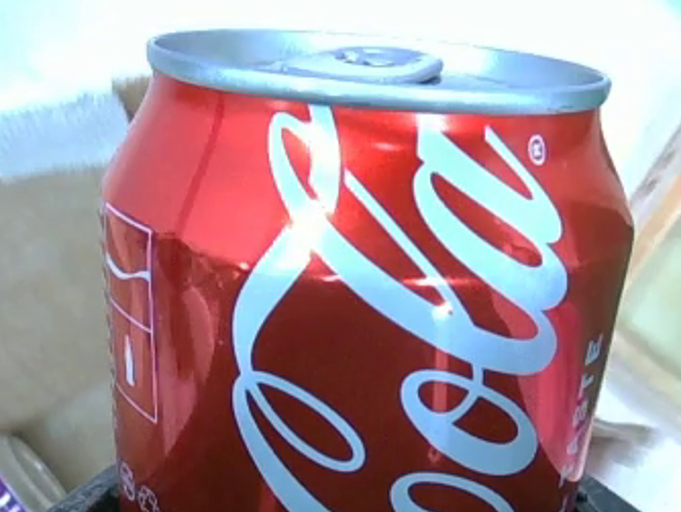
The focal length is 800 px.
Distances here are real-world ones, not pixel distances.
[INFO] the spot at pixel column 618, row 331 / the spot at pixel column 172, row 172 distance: 15.8 inches
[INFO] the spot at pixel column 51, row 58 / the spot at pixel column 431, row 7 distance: 8.8 inches
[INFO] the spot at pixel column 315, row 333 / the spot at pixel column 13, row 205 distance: 7.6 inches
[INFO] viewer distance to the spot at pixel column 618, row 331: 17.3 inches
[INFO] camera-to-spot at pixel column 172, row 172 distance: 3.2 inches
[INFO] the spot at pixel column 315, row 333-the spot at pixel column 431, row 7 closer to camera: the spot at pixel column 315, row 333
